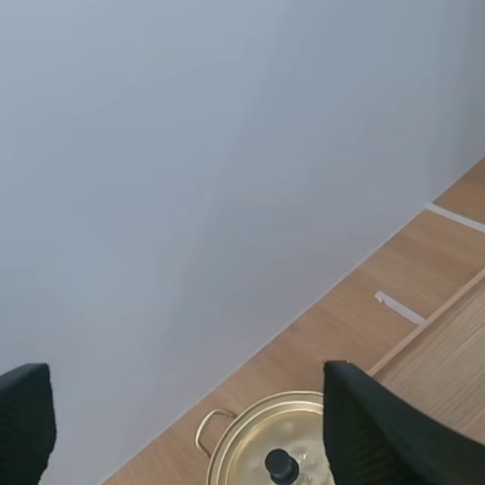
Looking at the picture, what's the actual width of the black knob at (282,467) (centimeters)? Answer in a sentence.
The breadth of the black knob at (282,467) is about 3.3 centimeters.
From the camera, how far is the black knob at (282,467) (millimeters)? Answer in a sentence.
The range from the camera to the black knob at (282,467) is 423 millimeters.
